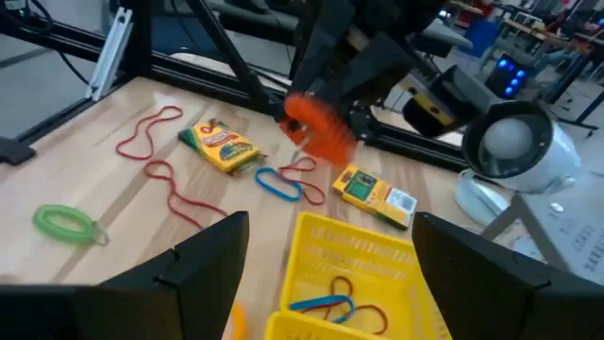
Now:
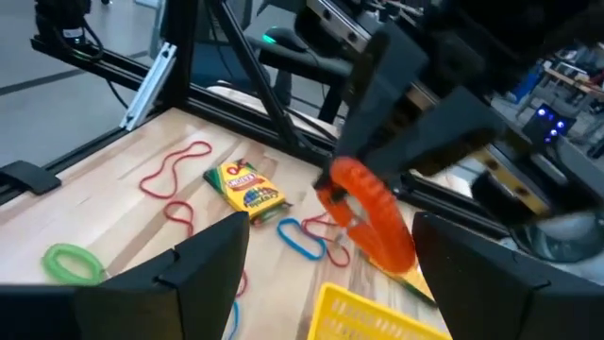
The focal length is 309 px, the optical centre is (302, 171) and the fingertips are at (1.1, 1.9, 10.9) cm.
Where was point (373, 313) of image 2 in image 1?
[348, 234]
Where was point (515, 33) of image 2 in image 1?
out of view
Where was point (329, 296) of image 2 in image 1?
[307, 223]
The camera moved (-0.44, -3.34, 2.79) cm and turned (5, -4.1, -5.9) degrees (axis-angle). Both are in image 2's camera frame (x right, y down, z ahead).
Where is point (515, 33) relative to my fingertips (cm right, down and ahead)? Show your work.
In image 1: out of view, so can't triangulate
Depth ≈ 13.8 cm
Right of the camera ≈ 9.7 cm
Down from the camera ≈ -6.2 cm
From the fingertips = (right, down, depth) − fingertips = (9.7, -6.2, 13.8) − (1.1, 1.9, 10.9) = (8.6, -8.1, 2.9) cm
If I closed now, would that point be between the fingertips? no
